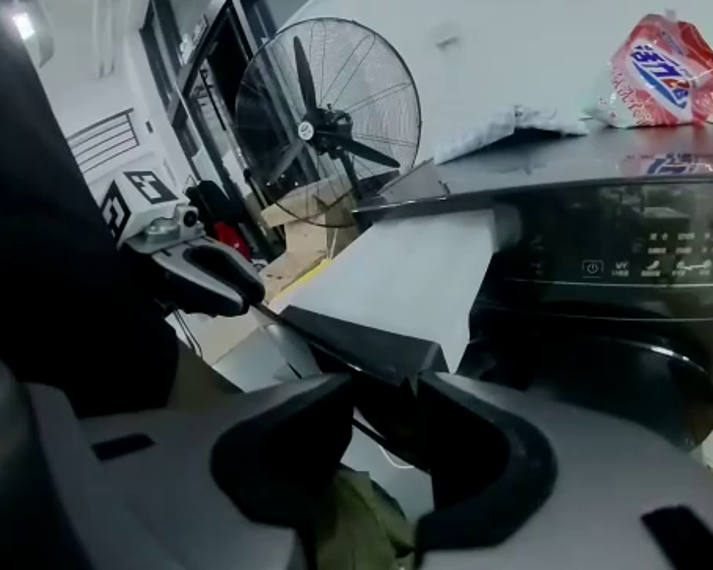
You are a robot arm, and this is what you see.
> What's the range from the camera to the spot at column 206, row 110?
2.13 meters
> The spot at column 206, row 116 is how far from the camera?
2.20 meters
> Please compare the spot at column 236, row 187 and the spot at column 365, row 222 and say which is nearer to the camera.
the spot at column 365, row 222
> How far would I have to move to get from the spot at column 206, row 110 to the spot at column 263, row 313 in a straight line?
3.25 meters
